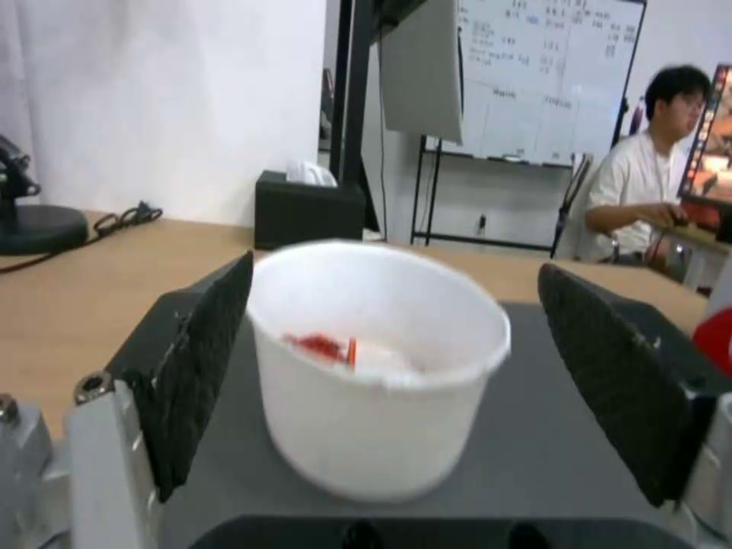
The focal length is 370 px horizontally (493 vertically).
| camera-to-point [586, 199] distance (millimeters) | 2073 |
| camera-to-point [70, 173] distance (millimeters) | 733 |
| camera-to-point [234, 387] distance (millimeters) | 377 |
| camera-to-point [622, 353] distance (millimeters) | 90 |
